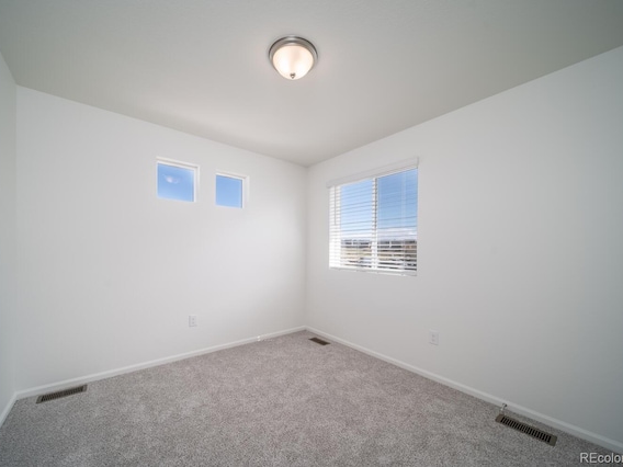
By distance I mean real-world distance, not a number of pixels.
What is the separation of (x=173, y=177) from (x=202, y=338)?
6.22 feet

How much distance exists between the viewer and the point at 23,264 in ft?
7.00

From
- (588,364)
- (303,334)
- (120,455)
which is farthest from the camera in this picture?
(303,334)

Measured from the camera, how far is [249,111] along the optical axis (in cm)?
255

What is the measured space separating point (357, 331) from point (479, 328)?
142cm

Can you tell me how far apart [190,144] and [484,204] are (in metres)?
3.08

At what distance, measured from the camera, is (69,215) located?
2337mm

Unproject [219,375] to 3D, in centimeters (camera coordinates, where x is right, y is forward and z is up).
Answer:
(-90, 260, -138)

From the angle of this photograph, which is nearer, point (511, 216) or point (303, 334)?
point (511, 216)

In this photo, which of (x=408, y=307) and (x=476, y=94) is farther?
(x=408, y=307)

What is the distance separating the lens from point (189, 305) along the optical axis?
302 cm

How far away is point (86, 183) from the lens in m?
2.43

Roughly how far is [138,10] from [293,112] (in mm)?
1375

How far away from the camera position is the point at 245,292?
3.52 meters

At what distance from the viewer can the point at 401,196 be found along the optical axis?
3.08m

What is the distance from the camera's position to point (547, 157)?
210 centimetres

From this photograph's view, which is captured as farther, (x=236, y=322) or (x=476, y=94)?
(x=236, y=322)

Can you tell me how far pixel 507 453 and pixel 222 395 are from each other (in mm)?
2030

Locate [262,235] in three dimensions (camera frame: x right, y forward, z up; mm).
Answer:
(-692, 3744, -23)

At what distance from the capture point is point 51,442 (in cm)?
164

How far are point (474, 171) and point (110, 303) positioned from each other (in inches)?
142

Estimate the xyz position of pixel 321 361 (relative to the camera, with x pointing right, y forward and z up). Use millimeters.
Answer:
(105, 3012, -1417)

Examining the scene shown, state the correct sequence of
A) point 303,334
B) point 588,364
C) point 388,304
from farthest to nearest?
point 303,334
point 388,304
point 588,364
